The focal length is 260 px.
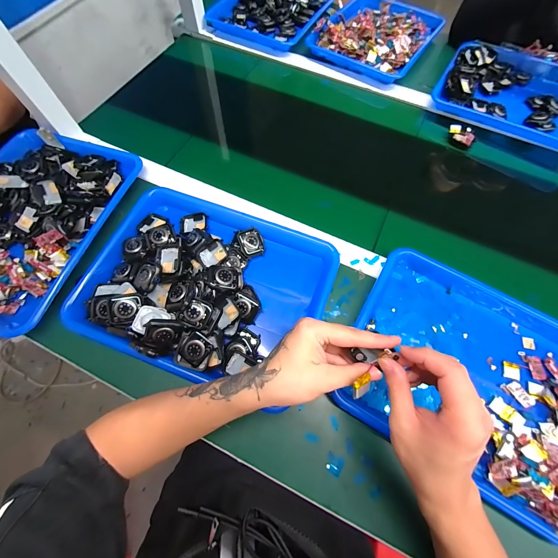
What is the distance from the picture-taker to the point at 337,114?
0.953m

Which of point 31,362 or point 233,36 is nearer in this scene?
point 233,36

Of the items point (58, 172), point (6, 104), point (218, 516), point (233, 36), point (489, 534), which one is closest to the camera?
point (489, 534)

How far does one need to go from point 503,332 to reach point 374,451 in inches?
9.89

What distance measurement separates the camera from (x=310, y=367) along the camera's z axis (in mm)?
246

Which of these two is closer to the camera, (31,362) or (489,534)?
(489,534)

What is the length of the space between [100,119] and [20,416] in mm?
1079

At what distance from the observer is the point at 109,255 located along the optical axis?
39.0cm

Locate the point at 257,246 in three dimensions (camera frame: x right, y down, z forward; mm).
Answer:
(-33, -50, 408)

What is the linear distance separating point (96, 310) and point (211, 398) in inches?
7.92

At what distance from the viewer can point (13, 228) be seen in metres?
0.403

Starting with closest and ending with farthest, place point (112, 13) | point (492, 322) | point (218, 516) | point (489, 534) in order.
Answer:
point (489, 534)
point (218, 516)
point (492, 322)
point (112, 13)

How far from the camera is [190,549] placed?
34.8cm

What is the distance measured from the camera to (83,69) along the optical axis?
1009 millimetres

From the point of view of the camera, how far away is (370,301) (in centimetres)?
36.9

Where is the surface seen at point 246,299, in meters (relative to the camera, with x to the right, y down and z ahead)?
(-0.045, 0.028, 0.370)

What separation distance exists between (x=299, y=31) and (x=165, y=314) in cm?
71.6

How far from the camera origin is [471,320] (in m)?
0.386

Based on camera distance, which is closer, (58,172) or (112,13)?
(58,172)

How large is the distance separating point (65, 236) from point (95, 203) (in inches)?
2.80

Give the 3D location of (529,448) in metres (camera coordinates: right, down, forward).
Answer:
(0.296, 0.199, 0.313)

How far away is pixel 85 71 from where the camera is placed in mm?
1018

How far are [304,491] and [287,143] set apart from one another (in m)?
1.150
